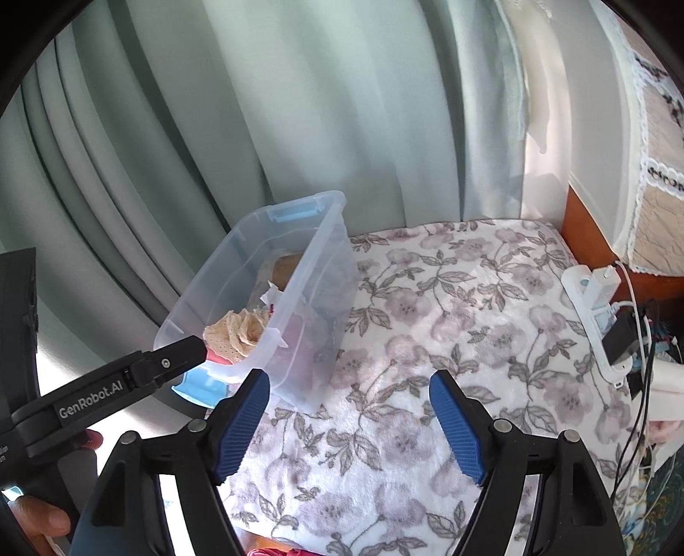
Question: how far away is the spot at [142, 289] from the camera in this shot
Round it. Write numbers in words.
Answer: Thirteen inches

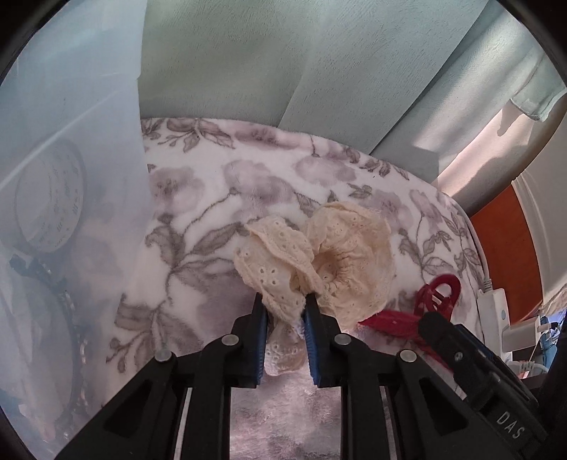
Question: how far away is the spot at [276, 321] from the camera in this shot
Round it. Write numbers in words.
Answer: Four inches

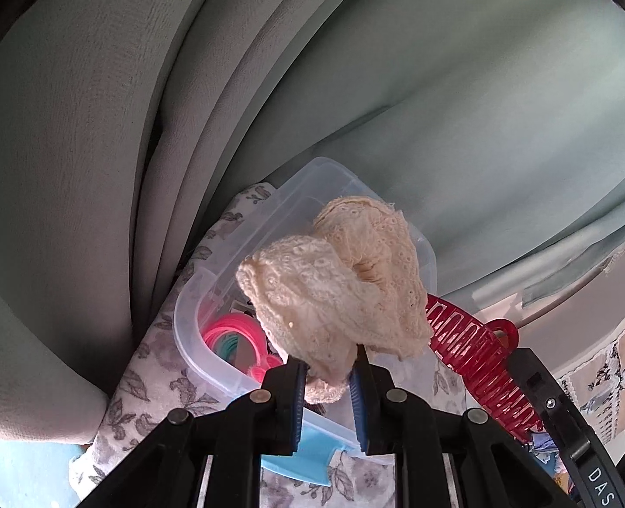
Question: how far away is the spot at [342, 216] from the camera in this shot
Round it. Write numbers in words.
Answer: Five inches

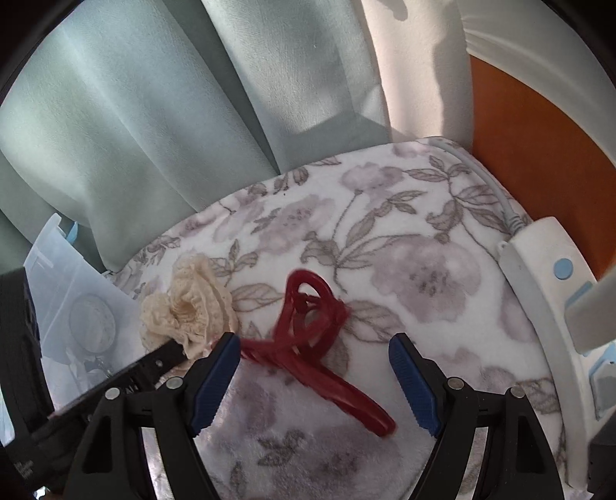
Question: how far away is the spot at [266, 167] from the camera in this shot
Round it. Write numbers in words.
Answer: Nine inches

